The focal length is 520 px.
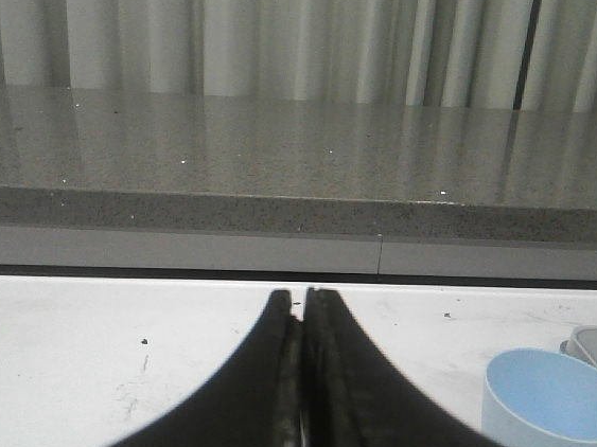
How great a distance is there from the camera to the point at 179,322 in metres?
0.48

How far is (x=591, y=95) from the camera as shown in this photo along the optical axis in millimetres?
1115

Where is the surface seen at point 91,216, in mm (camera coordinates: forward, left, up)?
(528, 207, 7)

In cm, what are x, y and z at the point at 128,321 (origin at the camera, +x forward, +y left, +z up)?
(47.5, 15.2, -8.8)

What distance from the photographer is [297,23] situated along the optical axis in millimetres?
1050

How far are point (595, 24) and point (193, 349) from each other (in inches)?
41.82

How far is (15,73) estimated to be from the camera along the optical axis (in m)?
1.08

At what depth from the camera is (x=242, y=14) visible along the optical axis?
3.448 ft

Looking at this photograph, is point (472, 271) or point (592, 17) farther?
point (592, 17)

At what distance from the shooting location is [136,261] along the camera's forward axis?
55.3cm

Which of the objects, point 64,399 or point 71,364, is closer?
point 64,399

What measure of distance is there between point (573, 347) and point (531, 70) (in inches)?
33.59

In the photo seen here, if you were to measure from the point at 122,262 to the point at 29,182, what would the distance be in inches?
4.72

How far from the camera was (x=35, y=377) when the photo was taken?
1.315 ft

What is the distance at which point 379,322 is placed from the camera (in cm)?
49.1

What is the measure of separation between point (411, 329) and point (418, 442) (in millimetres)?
434

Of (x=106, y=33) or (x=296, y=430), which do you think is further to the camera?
(x=106, y=33)
